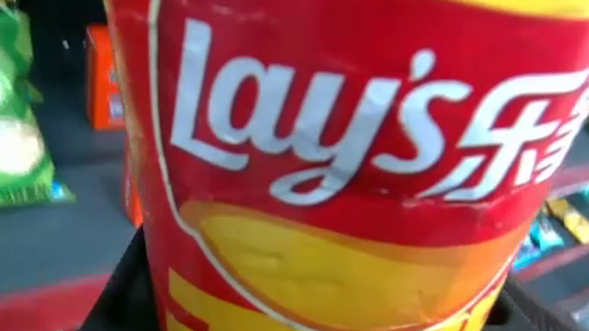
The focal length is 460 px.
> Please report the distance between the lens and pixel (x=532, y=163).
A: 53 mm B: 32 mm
A
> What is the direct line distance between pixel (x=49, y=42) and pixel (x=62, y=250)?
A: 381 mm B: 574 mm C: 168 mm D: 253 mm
D
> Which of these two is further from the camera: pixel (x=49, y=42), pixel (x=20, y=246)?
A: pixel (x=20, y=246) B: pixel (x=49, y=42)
B
